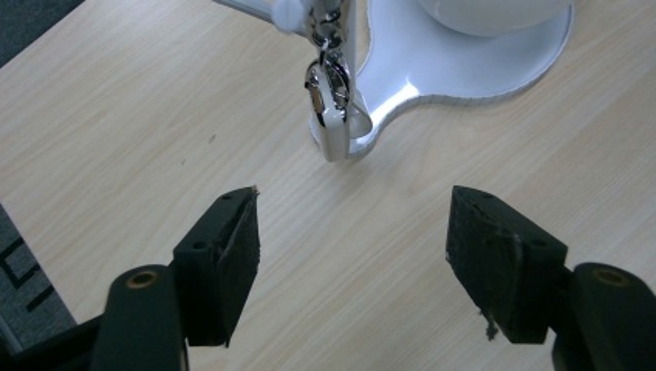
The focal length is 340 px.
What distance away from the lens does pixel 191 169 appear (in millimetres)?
296

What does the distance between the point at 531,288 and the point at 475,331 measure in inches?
8.49

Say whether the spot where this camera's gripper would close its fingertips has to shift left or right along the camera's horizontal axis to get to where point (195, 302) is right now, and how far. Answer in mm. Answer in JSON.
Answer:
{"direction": "left", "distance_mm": 37}

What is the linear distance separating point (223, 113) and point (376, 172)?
0.147 metres

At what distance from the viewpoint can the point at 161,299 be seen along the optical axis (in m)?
0.061

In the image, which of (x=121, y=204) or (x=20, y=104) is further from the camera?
(x=20, y=104)

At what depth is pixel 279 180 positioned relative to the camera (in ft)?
0.940

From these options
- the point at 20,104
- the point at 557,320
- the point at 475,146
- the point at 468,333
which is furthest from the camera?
the point at 20,104

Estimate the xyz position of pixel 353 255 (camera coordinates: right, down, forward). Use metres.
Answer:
(0.020, 0.056, 0.271)

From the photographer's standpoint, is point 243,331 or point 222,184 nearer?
point 243,331

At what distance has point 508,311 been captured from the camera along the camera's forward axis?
0.073 m

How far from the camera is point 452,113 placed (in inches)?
11.17

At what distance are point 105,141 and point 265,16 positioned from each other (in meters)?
0.242

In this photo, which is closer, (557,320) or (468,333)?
(557,320)

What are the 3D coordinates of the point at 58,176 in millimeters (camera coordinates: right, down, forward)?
(-248, -8, 306)

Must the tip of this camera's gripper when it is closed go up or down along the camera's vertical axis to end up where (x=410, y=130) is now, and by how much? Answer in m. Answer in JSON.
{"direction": "up", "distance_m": 0.054}

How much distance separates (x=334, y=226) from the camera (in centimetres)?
27.6

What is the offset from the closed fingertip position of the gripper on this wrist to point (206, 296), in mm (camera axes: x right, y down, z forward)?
(-35, 16, -44)

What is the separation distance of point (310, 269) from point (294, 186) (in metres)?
0.070

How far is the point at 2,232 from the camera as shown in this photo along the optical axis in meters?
1.001

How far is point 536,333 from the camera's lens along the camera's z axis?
7.3 cm

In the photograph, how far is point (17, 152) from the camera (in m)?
0.314

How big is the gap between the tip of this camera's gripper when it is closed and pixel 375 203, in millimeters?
166

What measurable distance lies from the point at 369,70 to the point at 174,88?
18.0 centimetres

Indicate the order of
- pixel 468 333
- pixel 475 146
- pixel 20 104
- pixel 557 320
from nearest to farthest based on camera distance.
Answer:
1. pixel 557 320
2. pixel 468 333
3. pixel 475 146
4. pixel 20 104

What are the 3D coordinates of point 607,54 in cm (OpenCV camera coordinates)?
(23.5, -11.0, 28.1)
